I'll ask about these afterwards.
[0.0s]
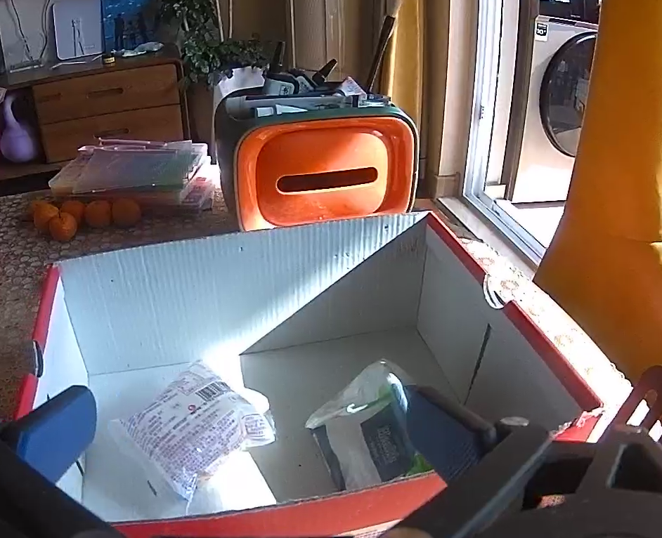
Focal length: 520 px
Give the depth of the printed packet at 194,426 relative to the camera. approximately 11.4 inches
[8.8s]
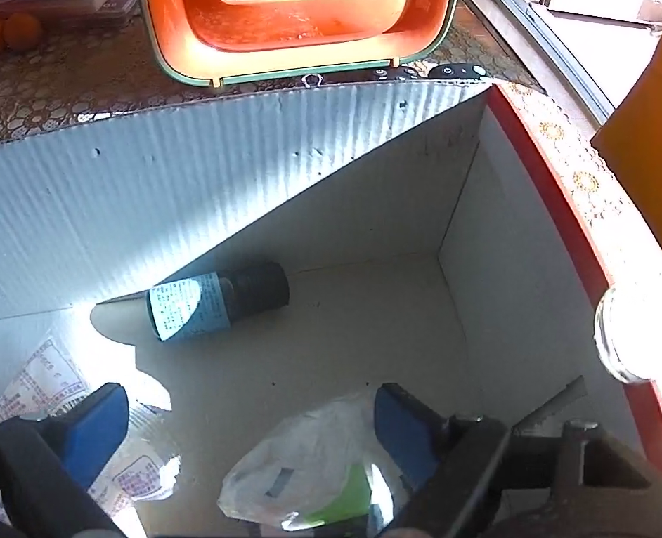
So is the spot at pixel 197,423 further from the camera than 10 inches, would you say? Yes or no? no
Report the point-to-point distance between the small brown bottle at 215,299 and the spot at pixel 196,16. approximately 6.4 inches
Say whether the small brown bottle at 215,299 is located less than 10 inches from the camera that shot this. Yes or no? yes
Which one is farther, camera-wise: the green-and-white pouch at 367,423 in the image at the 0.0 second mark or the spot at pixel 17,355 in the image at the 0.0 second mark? the spot at pixel 17,355 in the image at the 0.0 second mark
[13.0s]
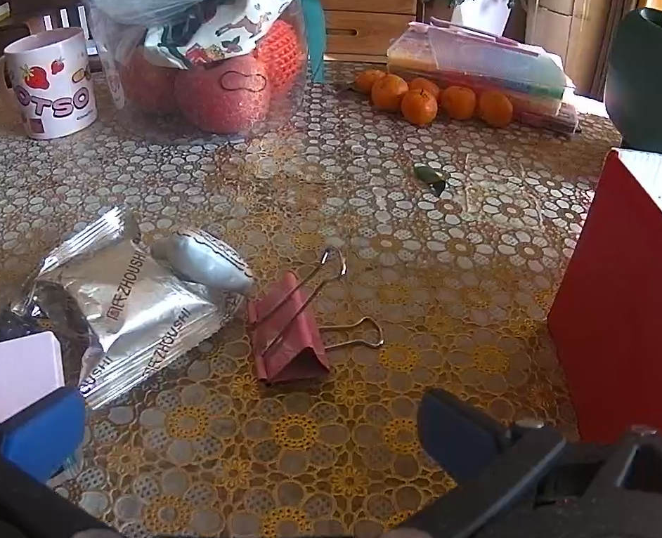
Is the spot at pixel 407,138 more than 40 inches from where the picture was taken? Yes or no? no
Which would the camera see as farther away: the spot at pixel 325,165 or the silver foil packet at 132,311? the spot at pixel 325,165
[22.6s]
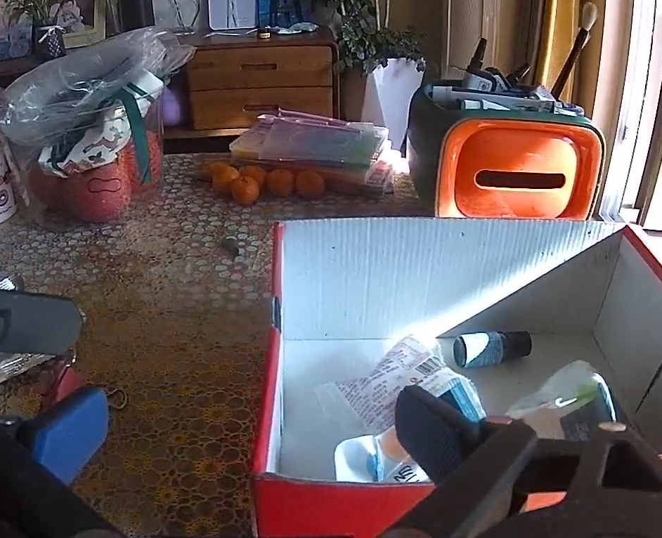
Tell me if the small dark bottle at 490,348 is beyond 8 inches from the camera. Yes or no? yes
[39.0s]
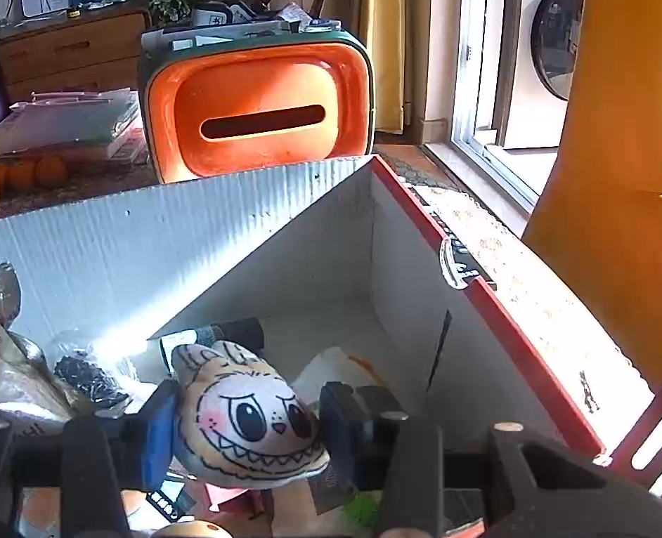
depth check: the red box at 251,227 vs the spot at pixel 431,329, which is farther the red box at 251,227
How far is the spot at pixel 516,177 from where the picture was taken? approximately 60.6 inches
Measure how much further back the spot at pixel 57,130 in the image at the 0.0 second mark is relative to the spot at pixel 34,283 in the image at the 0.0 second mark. approximately 43.5 inches
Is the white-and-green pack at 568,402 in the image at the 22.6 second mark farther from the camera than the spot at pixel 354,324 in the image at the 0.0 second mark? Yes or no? no
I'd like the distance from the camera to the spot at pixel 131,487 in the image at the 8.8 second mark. approximately 6.5 inches
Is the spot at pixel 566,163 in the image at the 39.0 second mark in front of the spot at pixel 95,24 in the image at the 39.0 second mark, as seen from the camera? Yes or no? yes
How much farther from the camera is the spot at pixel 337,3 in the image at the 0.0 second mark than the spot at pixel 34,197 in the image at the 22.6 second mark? 39.5 inches
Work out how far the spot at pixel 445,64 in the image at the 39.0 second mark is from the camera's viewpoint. approximately 59.7 inches
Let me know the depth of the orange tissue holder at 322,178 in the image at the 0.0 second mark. approximately 19.8 inches
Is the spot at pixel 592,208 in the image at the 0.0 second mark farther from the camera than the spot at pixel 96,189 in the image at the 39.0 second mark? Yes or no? yes
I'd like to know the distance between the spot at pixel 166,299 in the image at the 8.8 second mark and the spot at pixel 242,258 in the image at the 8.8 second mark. approximately 1.5 inches
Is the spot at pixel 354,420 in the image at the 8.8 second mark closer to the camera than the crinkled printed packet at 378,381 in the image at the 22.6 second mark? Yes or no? yes
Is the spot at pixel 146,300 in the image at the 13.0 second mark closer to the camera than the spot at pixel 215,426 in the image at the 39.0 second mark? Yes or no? no
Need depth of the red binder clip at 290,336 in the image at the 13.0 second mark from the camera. approximately 9.4 inches
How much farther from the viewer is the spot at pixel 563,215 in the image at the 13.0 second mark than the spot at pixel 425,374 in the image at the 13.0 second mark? approximately 4.6 inches
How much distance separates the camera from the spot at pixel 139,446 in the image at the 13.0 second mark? approximately 8.4 inches
